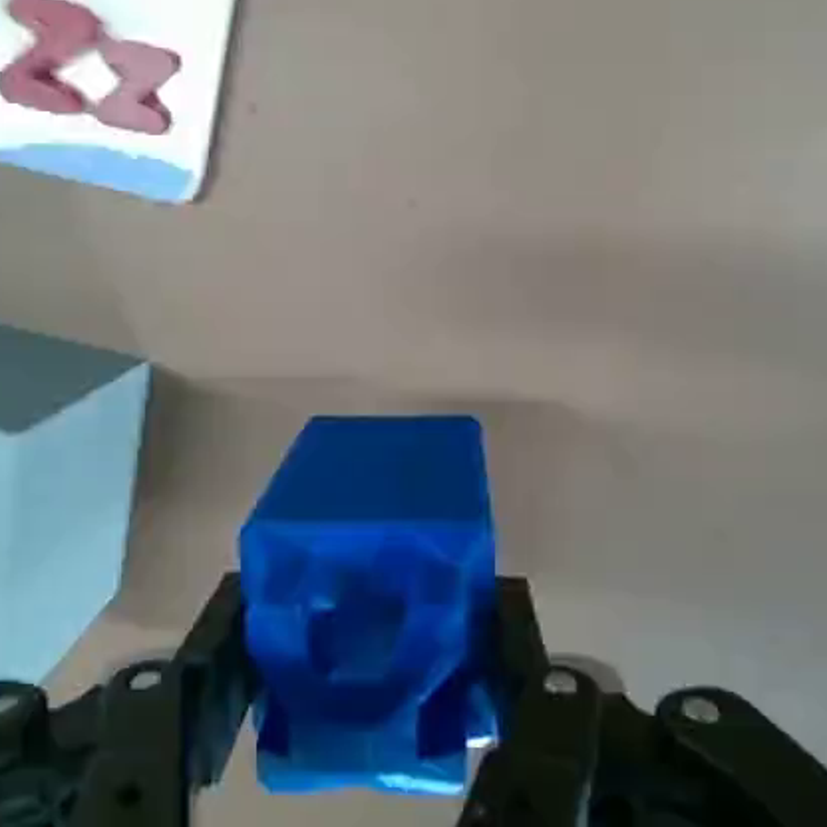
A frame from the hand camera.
<question>I'd like to know the width of the block near [368, 533]. I need it in cm.</question>
<answer>4.2</answer>
<question>Find the depth of the block near [368, 533]. I need it in cm.</question>
<answer>13.1</answer>
